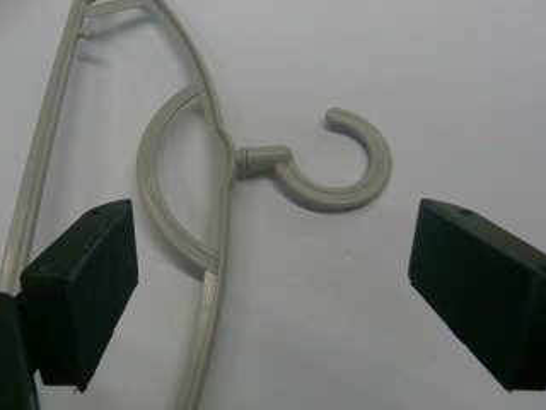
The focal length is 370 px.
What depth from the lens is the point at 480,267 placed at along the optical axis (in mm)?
81

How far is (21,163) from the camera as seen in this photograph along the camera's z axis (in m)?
0.211

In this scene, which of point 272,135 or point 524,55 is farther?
point 524,55

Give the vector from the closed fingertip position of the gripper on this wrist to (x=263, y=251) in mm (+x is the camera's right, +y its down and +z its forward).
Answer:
(-3, 17, 72)

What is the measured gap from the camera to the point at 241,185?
0.203 metres

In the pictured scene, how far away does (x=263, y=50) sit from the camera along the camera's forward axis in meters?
0.254

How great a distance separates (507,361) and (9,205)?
0.232 meters

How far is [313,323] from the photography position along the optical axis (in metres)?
0.169

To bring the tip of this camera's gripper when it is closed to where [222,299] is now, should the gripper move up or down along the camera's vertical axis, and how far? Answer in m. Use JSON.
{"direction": "down", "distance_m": 0.038}

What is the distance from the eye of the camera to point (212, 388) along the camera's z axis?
0.156 metres

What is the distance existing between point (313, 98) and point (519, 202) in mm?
124

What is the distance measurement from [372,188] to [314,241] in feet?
0.140

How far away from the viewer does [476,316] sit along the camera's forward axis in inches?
3.24

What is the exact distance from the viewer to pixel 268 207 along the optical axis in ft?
0.646

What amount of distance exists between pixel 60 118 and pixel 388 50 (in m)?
0.220

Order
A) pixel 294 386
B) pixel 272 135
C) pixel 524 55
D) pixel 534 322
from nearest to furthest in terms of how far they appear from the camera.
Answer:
pixel 534 322 → pixel 294 386 → pixel 272 135 → pixel 524 55

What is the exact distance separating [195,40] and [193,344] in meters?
0.206

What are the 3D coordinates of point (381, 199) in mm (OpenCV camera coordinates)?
(56, -3, 200)

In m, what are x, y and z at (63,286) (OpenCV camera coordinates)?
(-0.037, 0.014, 0.062)

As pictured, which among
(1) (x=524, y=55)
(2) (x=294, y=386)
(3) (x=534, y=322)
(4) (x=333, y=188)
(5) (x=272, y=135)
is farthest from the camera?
(1) (x=524, y=55)

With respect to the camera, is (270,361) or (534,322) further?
(270,361)

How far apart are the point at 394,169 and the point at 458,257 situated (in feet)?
0.418

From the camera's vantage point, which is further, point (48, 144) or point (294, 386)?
point (48, 144)

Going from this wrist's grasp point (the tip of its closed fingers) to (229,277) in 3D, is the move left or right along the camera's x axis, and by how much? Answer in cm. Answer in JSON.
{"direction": "left", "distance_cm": 1.9}

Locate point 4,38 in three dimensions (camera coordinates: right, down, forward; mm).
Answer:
(-207, -129, 266)

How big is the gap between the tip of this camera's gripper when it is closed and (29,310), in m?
0.067

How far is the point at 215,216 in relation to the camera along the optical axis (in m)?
0.194
